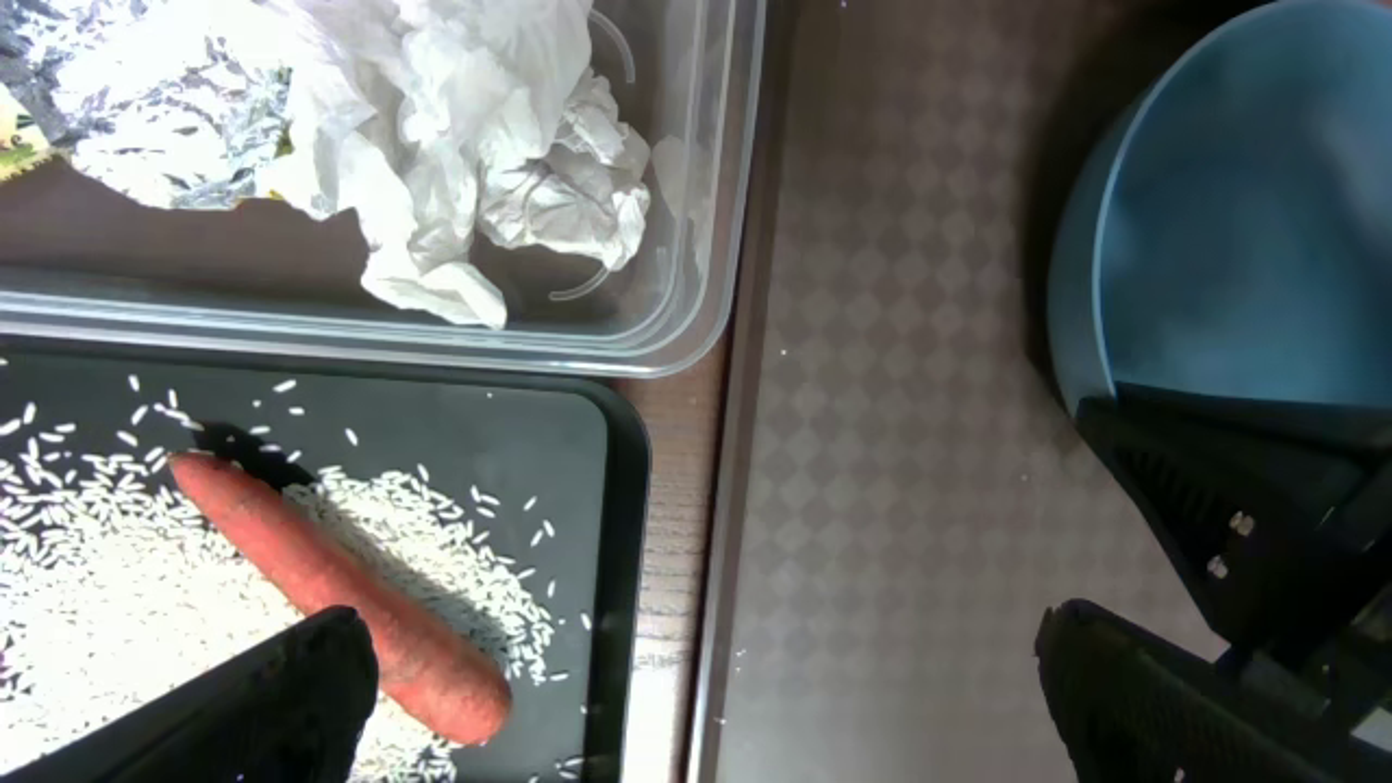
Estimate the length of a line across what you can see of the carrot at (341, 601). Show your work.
Actual size: about 13.1 cm
Opposite edges: (169, 469), (502, 726)
Size in the image = sqrt((502 - 169)^2 + (726 - 469)^2) = 421 px
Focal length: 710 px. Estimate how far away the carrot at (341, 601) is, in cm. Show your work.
Distance = focal length * actual size / size in the image = 710 * 13.1 / 421 = 22.1 cm
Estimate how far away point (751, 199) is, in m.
0.254
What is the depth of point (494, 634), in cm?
25.4
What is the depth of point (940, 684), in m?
0.295
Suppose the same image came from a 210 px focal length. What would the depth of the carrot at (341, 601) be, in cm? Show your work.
Distance = focal length * actual size / size in the image = 210 * 13.1 / 421 = 6.5 cm
